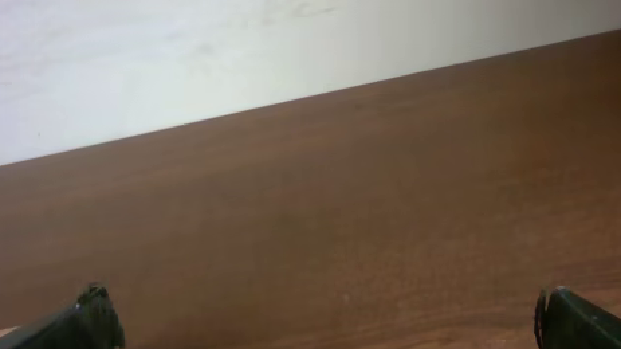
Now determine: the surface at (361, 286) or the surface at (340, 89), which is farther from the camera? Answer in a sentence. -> Comparing the surface at (361, 286) with the surface at (340, 89), the object at greater depth is the surface at (340, 89).
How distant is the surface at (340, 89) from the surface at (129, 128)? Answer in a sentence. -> The surface at (129, 128) and the surface at (340, 89) sit about 306 mm from each other.
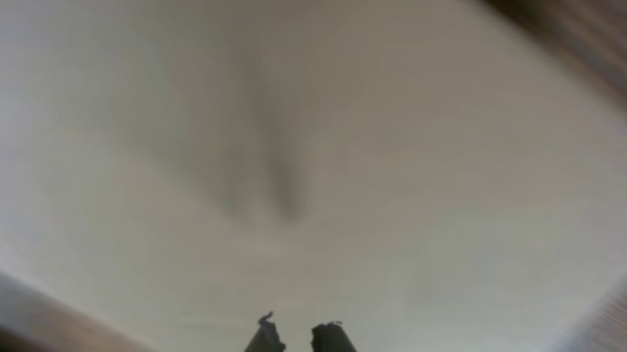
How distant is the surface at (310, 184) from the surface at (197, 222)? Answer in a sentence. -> The surface at (197, 222) and the surface at (310, 184) sit about 69 mm from each other.
